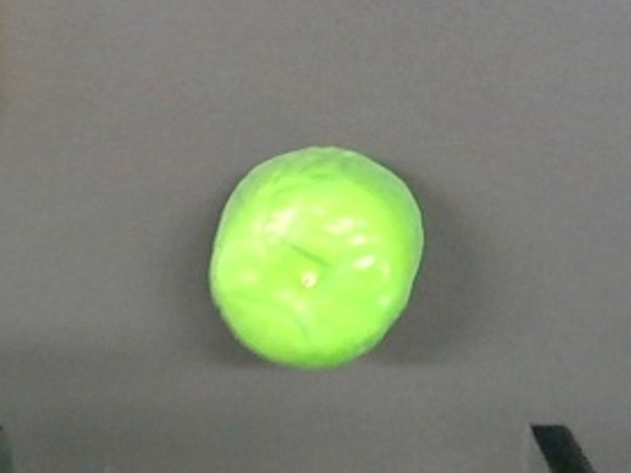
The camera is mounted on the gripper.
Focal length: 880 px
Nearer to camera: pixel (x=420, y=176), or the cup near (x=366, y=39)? cup not found
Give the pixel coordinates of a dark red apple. no dark red apple visible
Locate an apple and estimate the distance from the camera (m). (x=316, y=257), 0.282 m
